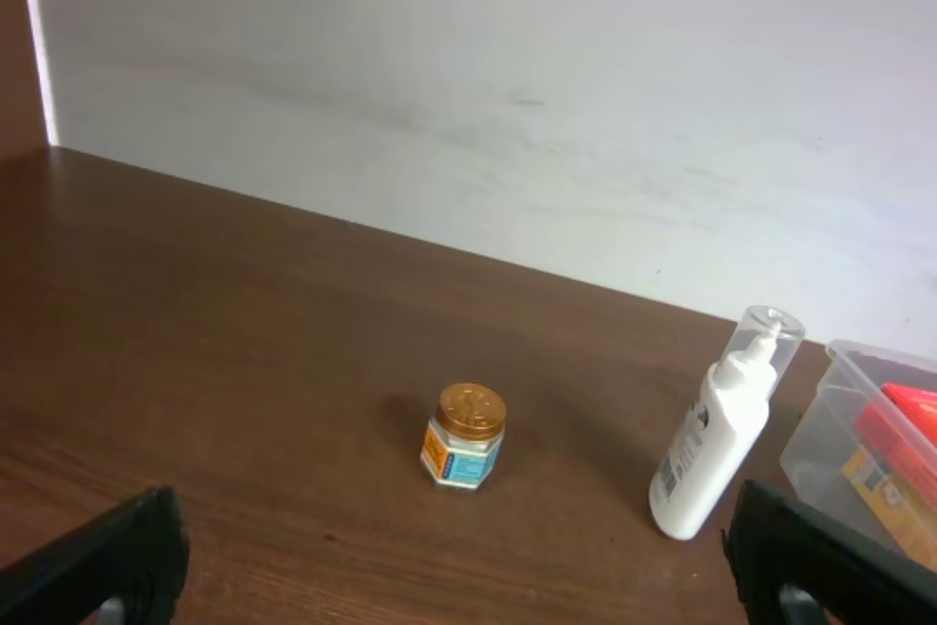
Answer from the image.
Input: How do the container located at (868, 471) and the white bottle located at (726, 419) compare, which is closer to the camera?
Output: The closer one is the white bottle.
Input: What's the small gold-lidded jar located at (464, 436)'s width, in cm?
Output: I'd put it at 3.9 cm.
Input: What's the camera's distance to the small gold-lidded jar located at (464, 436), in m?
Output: Approximately 0.303 m.
